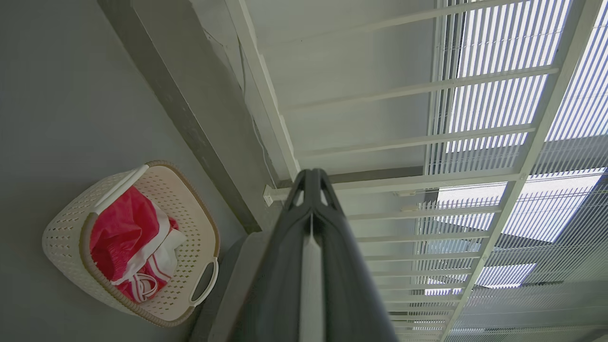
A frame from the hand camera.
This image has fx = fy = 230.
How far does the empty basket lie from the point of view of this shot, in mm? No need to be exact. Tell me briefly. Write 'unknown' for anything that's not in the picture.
unknown
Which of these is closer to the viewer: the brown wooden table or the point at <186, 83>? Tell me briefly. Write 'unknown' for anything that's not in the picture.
unknown
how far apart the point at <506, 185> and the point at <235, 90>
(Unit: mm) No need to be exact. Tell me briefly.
Roughly 1116 mm.
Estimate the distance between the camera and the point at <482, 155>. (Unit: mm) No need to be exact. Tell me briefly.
Somewhere near 908 mm.
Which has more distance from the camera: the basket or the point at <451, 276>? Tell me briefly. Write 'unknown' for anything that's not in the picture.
The point at <451, 276> is further away.
